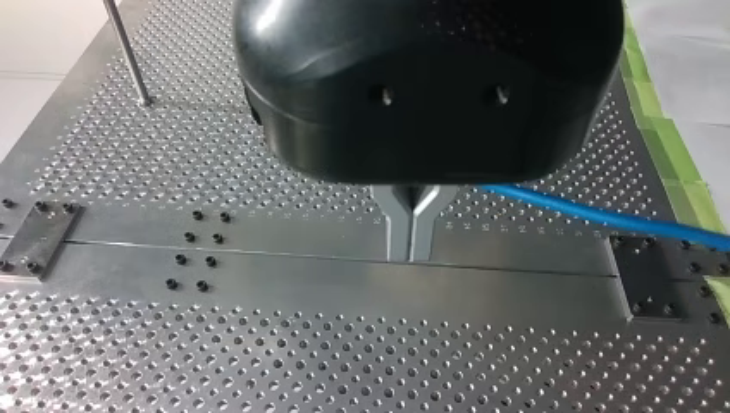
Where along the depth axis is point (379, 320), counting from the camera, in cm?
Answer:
That's 50.0 cm.
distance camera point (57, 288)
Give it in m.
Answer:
I'd estimate 0.512 m.
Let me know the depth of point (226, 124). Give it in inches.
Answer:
About 26.7 in.
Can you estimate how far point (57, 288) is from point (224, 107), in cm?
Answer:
Close to 30.9 cm.
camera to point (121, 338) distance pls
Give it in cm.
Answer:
Close to 47.9 cm.
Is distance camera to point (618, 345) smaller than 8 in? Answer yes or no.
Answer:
No.
